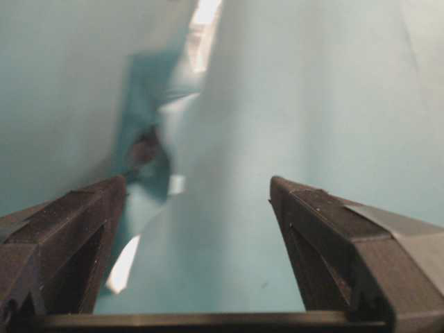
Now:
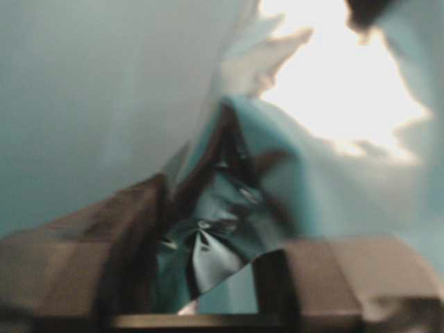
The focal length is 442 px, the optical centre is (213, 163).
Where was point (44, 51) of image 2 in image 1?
[23, 62]
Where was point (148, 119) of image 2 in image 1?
[104, 116]
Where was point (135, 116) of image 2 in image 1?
[94, 113]
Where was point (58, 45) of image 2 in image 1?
[35, 58]
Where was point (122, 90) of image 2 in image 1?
[84, 94]
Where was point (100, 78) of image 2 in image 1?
[68, 84]
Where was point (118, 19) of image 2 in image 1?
[83, 42]
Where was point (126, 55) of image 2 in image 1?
[89, 68]
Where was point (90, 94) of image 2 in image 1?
[59, 95]
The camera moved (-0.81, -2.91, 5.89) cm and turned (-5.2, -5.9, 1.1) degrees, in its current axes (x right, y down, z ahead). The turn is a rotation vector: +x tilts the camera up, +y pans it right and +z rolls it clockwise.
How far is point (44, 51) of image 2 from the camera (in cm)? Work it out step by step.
In image 1: (23, 62)
Lens distortion: small
Corrected for the turn = (23, 62) rotated by (5.2, 5.9, -1.1) degrees = (69, 27)
Shift in x = 69 - 44 = 25 px
Pixels from centre = 69 - 213 = -144 px
Depth = (focal length * move right - pixels from centre * move ahead) / shift = (442 * (-0.81) - (-144) * 5.89) / 25 = (-358.02 - (-848.16)) / 25 = 490.14 / 25 = 19.6 cm
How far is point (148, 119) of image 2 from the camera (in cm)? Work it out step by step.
In image 1: (104, 116)
Lens distortion: small
Corrected for the turn = (104, 116) rotated by (5.2, 5.9, -1.1) degrees = (149, 78)
Shift in y = 78 - 119 = -41 px
Pixels from centre = 78 - 163 = -85 px
Depth = (focal length * move down - pixels from centre * move ahead) / shift = (442 * (-2.91) - (-85) * 5.89) / (-41) = (-1286.22 - (-500.65)) / (-41) = -785.57 / (-41) = 19.2 cm
